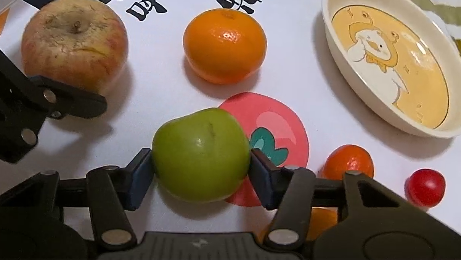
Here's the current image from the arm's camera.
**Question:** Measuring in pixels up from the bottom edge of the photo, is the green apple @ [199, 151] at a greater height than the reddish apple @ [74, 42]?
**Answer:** no

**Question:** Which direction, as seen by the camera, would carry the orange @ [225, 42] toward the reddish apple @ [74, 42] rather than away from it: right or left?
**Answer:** left

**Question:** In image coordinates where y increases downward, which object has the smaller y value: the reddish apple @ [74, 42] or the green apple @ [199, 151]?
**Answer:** the reddish apple

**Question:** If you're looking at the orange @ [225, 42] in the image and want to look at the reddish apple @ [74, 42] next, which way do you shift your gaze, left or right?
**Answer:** left

